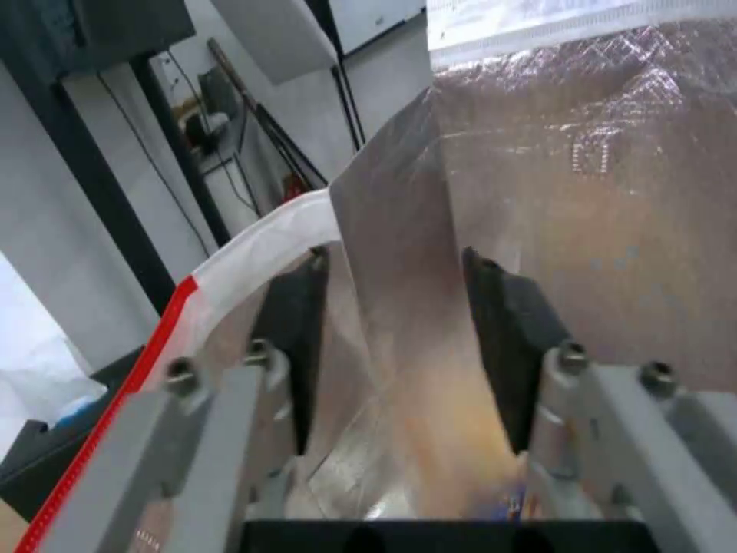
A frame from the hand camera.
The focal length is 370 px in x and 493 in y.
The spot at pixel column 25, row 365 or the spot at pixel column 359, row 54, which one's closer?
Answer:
The spot at pixel column 25, row 365
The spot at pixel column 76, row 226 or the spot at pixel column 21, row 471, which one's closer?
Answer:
The spot at pixel column 21, row 471
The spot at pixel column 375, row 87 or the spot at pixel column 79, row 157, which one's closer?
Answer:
The spot at pixel column 79, row 157
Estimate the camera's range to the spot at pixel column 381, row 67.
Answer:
Roughly 255.0 cm
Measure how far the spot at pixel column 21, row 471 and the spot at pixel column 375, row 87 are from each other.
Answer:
Roughly 244.0 cm
